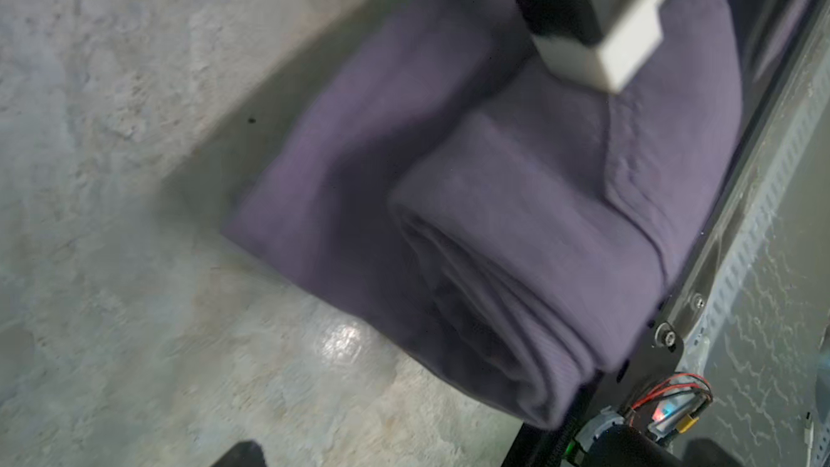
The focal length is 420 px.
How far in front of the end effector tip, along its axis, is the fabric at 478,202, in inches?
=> about 2.1 in
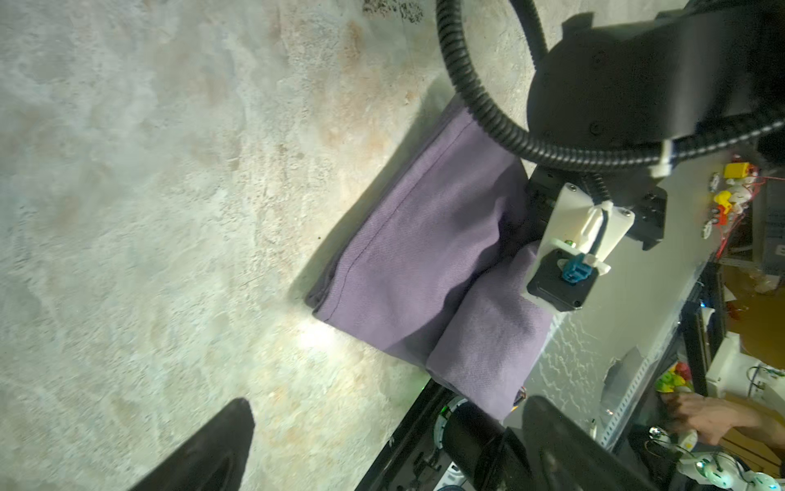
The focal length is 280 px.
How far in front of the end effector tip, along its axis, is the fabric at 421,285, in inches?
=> about 6.4 in
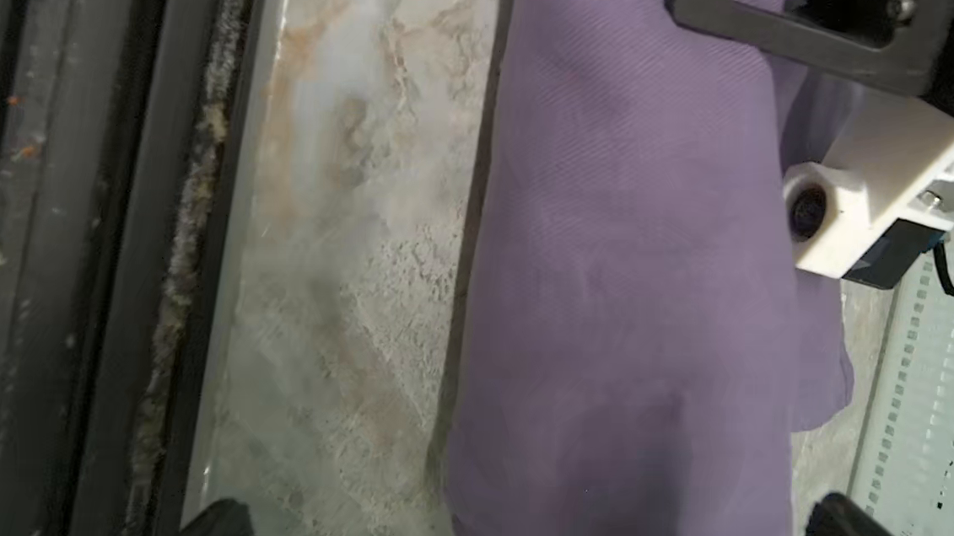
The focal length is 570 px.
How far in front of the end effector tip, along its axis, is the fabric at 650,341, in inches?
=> about 2.2 in
